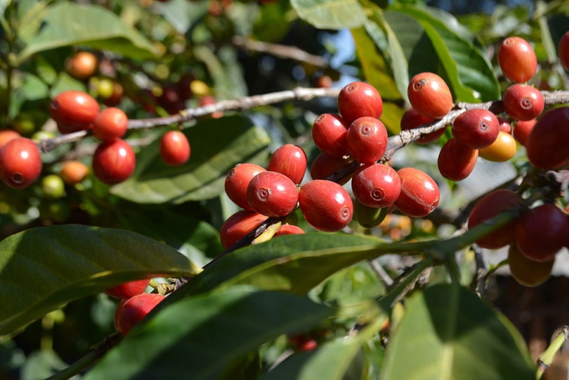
The spot at (71, 195) is at a depth of 36.0 cm.
Judging by eye, the spot at (167, 323) is 16.3 cm from the camera.
The distance between the lens and the red coffee cherry near (490, 212) is 19.2 cm.
The camera is separated from the cluster of coffee cherries near (326, 181) by 20.7 cm.
The estimated depth of the green leaf near (199, 166) from the camera is 32.1 cm.
The distance from the camera to the spot at (351, 106) is 22.6 cm.
